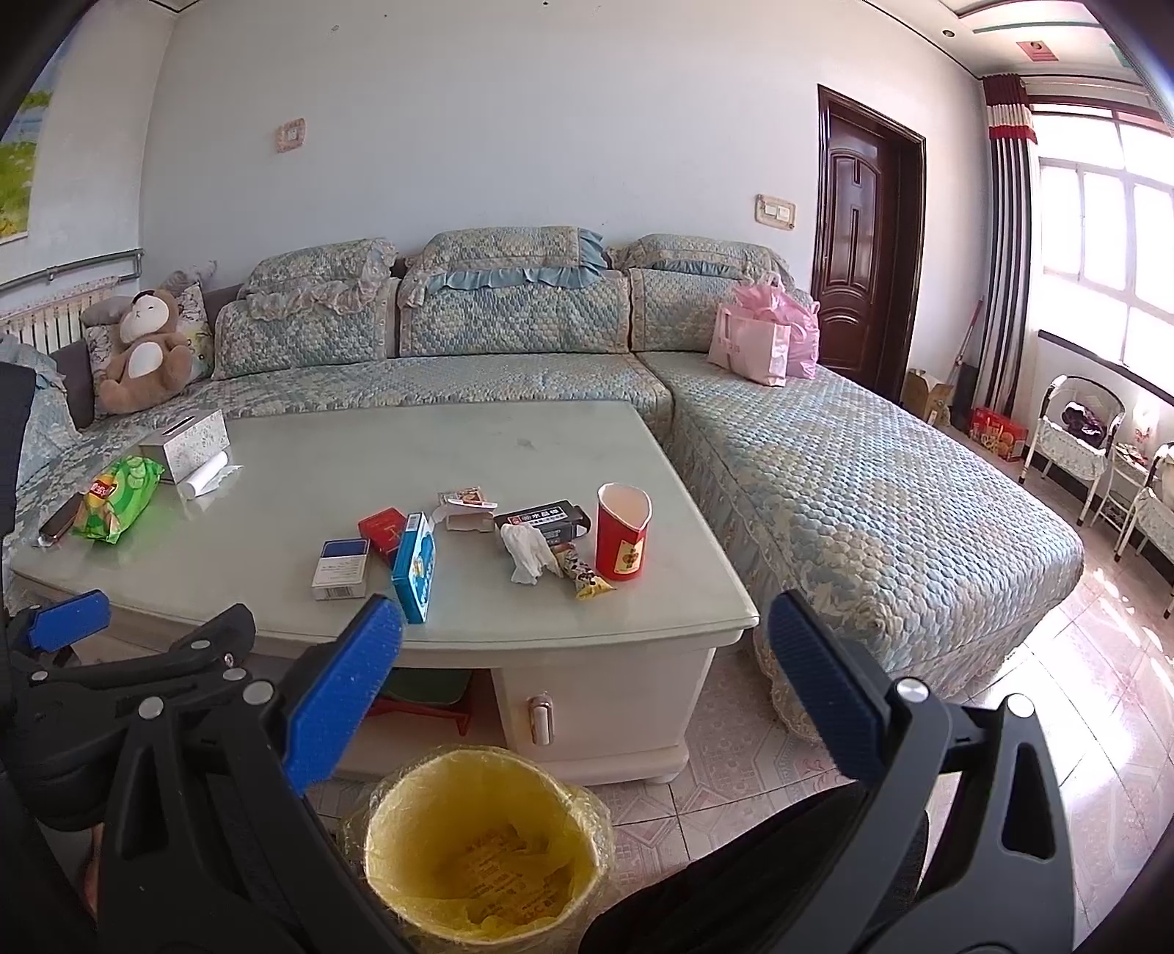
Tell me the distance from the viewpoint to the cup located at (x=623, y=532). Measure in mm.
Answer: 440 millimetres
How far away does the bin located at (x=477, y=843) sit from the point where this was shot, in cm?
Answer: 51.9 centimetres
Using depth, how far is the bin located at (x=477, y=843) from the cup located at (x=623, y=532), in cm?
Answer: 57.7 centimetres
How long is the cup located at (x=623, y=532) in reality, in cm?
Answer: 10.6 centimetres
